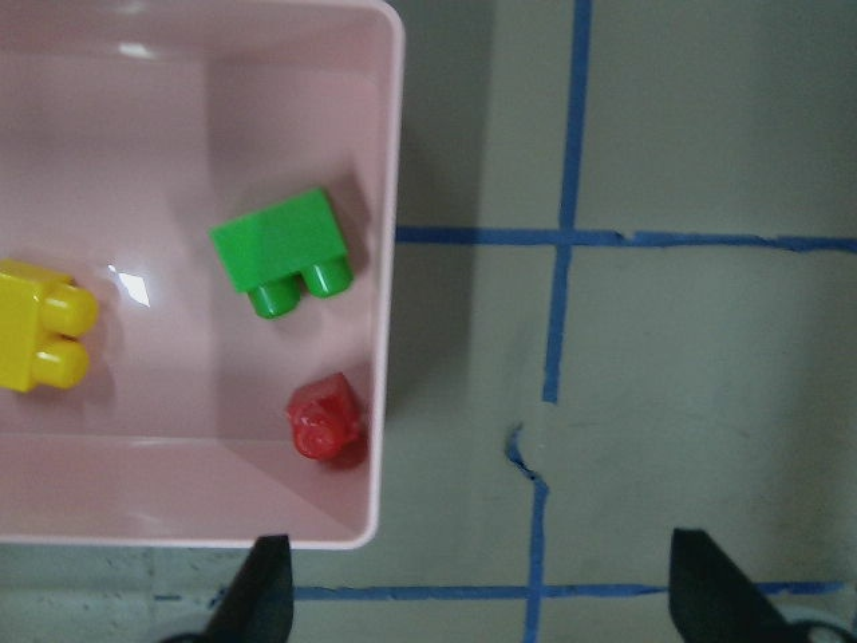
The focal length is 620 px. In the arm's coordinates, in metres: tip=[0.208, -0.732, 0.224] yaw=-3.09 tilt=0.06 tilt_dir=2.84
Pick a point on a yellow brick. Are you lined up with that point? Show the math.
Yellow brick: at (46, 311)
Where the gripper would land: (431, 368)
Gap right in the image ≈ -0.208 m
Gap up in the image ≈ 0.046 m
Image right, in the arm's axes = (cos(yaw), sin(yaw)) = (cos(-3.09), sin(-3.09)) = (-0.999, -0.052)
Image up, in the arm's axes = (-sin(yaw), cos(yaw)) = (0.052, -0.999)
Move = gap right * image right + gap up * image up = -0.208 * (-0.999, -0.052) + 0.046 * (0.052, -0.999) = (0.210, -0.035) m
Target = tip + move = (0.208, -0.732) + (0.210, -0.035) = (0.418, -0.767) m
Distance to move = sqrt(0.210^2 + (-0.035)^2) = 0.213 m
Lined up (within 0.02 m)? 0.213 >= 0.02, so no
